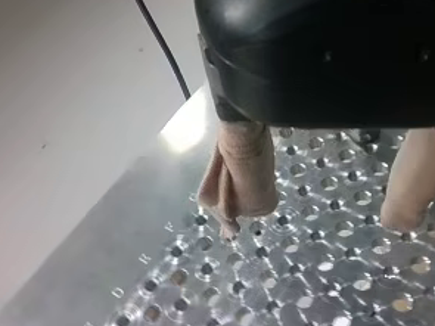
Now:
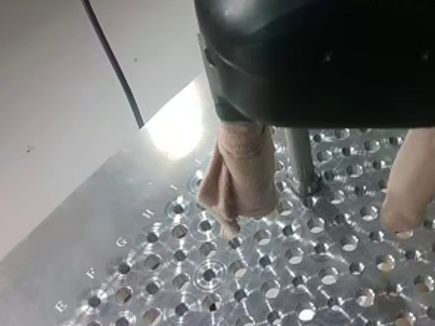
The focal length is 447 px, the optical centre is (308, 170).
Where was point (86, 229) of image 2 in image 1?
[157, 188]
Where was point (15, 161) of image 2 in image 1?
[32, 157]
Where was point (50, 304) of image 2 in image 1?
[135, 258]
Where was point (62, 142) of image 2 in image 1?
[77, 135]
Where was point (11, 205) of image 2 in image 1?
[32, 201]
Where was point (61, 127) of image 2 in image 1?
[74, 121]
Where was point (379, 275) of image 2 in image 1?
out of view
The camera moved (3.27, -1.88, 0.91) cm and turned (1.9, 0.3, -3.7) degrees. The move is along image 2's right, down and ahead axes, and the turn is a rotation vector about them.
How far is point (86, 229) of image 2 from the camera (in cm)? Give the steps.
In image 1: (157, 188)
Lens distortion: small
Corrected for the turn = (157, 188) rotated by (-1.9, -0.3, 3.7) degrees = (153, 193)
Disparity in x = 153 - 86 = 67 px
Pixels from centre = 153 - 308 = -155 px
Depth = (focal length × move right - pixels from centre × move ahead) / disparity = (447 × 3.27 - (-155) × 0.91) / 67 = (1461.69 - (-141.05)) / 67 = 1602.74 / 67 = 23.9 cm
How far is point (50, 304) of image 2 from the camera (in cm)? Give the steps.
In image 1: (135, 258)
Lens distortion: small
Corrected for the turn = (135, 258) rotated by (-1.9, -0.3, 3.7) degrees = (125, 262)
Disparity in x = 125 - 50 = 75 px
Pixels from centre = 125 - 308 = -183 px
Depth = (focal length × move right - pixels from centre × move ahead) / disparity = (447 × 3.27 - (-183) × 0.91) / 75 = (1461.69 - (-166.53)) / 75 = 1628.22 / 75 = 21.7 cm
